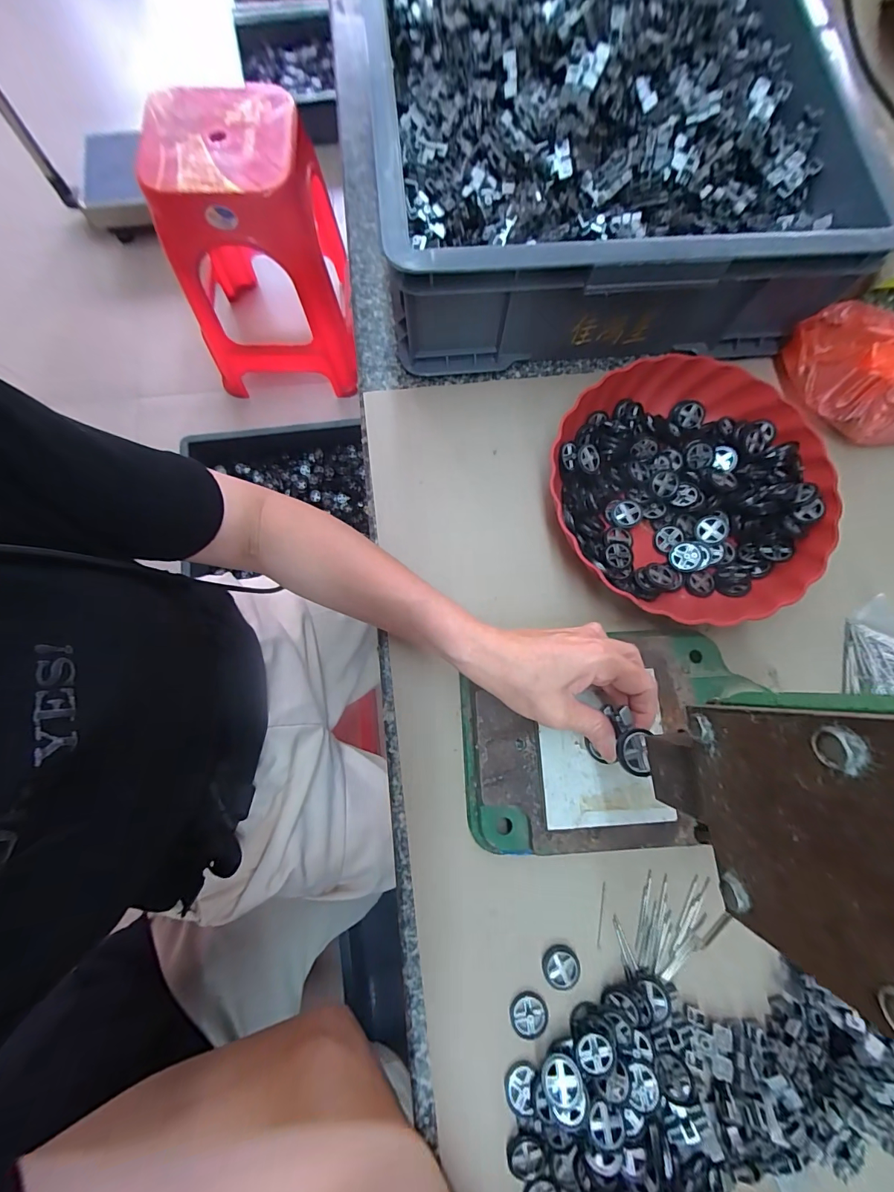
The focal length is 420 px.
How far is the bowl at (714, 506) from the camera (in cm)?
38.2
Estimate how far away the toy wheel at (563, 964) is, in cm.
31.7
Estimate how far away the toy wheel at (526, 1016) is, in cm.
31.2
